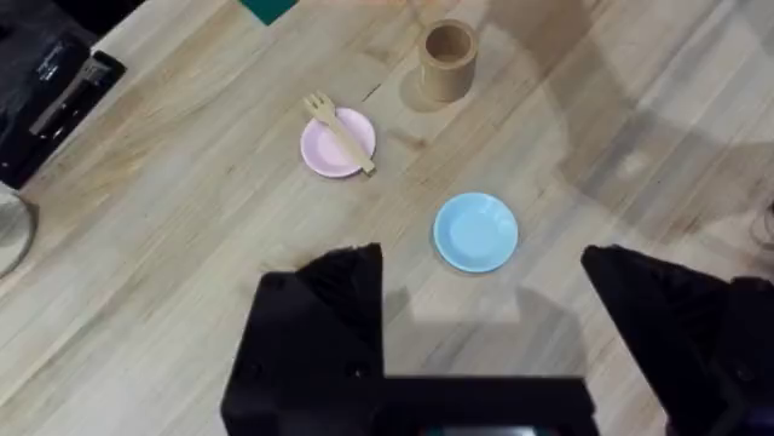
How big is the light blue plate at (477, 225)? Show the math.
True size ≈ 8.0 cm
Edges: (433, 232), (518, 232)
Apparent size = 518 − 433 = 85 px
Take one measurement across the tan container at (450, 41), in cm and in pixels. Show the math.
True size ≈ 5.2 cm
Edges: (421, 60), (475, 60)
Apparent size = 475 − 421 = 54 px
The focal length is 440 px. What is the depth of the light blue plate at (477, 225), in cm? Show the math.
Distance = focal length × true size / apparent size = 440 × 8.0 / 85 = 41.4 cm
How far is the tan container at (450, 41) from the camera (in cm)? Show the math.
Distance = focal length × true size / apparent size = 440 × 5.2 / 54 = 42.4 cm
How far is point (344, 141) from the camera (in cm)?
46.2
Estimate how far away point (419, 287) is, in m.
0.421
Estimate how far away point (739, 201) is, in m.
0.419
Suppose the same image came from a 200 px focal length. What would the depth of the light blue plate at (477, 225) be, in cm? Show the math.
Distance = focal length × true size / apparent size = 200 × 8.0 / 85 = 18.8 cm
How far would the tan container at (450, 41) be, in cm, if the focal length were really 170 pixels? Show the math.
Distance = focal length × true size / apparent size = 170 × 5.2 / 54 = 16.4 cm
